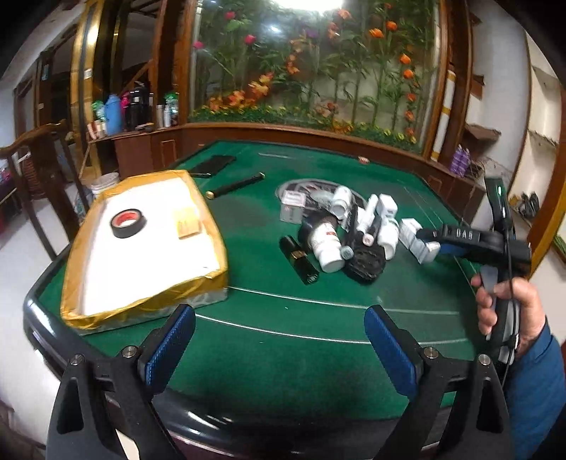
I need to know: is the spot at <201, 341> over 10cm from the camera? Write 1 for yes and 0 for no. 1
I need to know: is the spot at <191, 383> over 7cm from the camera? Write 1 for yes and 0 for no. 1
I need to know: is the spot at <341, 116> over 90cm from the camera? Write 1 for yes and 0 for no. 1
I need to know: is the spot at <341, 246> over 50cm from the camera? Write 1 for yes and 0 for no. 0
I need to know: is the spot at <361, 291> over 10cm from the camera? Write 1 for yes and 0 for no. 1
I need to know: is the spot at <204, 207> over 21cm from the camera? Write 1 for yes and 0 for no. 1
